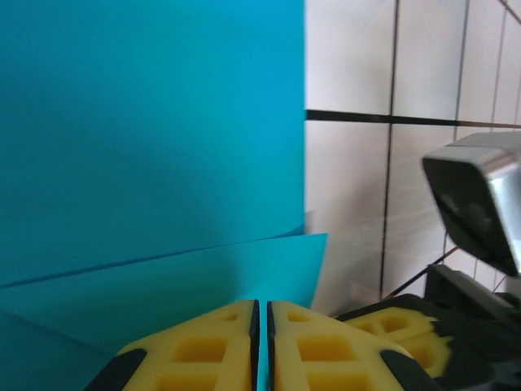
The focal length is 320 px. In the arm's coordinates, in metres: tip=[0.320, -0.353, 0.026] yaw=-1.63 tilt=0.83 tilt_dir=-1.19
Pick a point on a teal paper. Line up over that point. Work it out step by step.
Teal paper: pixel (146, 122)
Spot straight below the gripper: (232, 299)
Offset right in the image ≈ -0.026 m
Offset up in the image ≈ 0.054 m
Image right, in the arm's axes = (cos(yaw), sin(yaw)) = (cos(-1.63), sin(-1.63)) = (-0.059, -0.998)
Image up, in the arm's axes = (-sin(yaw), cos(yaw)) = (0.998, -0.059)
Move = offset right · image right + offset up · image up = -0.026 · (-0.059, -0.998) + 0.054 · (0.998, -0.059) = (0.055, 0.023) m
New position = tip + move = (0.320, -0.353) + (0.055, 0.023) = (0.375, -0.330) m
Length of the move = √(0.055² + 0.023²) = 0.060 m
Already lined up (within 0.02 m)? 0.060 ≥ 0.02, so no
